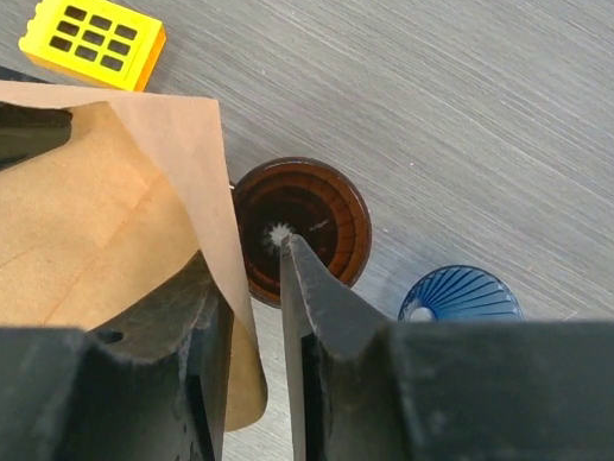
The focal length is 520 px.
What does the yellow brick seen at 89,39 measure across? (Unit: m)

0.067 meters

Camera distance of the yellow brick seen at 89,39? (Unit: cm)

41.2 centimeters

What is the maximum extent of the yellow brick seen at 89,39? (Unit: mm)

102 millimeters

